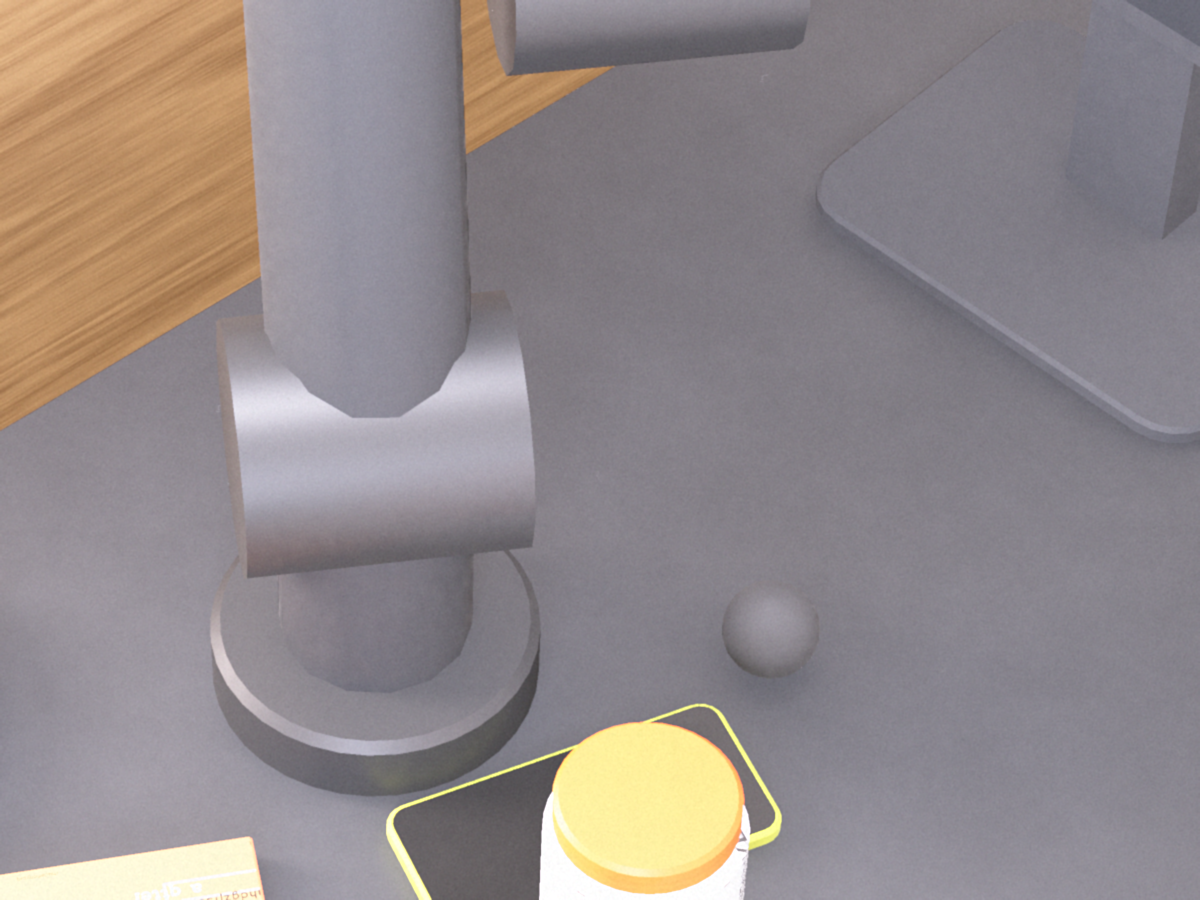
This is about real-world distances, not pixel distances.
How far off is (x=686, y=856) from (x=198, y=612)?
0.319 metres

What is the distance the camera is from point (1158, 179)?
1.975 m

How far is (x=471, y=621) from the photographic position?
1.808 meters

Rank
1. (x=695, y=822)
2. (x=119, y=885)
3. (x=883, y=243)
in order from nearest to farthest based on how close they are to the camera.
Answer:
(x=695, y=822) → (x=119, y=885) → (x=883, y=243)

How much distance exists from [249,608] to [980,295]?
369 mm

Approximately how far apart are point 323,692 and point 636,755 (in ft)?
0.617

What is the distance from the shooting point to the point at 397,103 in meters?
1.608

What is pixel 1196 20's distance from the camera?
6.176ft

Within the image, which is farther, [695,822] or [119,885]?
[119,885]

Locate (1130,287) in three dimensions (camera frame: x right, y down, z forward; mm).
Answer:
(232, -71, 1978)

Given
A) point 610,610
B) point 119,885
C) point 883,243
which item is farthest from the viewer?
point 883,243

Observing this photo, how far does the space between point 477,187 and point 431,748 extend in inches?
13.31

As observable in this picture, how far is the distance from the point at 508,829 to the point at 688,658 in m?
0.119

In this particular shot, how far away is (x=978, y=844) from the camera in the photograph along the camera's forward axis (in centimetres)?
179.1

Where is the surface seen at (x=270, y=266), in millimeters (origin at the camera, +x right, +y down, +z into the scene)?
(-121, -68, 1663)

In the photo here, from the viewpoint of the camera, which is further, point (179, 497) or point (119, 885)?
point (179, 497)

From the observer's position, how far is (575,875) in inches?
64.14

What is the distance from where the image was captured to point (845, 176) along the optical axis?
2017 mm

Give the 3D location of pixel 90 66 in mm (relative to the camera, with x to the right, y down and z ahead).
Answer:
(-252, -189, 2233)

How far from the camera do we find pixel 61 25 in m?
2.198

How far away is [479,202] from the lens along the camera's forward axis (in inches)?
79.24

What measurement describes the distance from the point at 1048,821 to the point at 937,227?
0.318 meters

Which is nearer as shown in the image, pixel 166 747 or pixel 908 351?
pixel 166 747
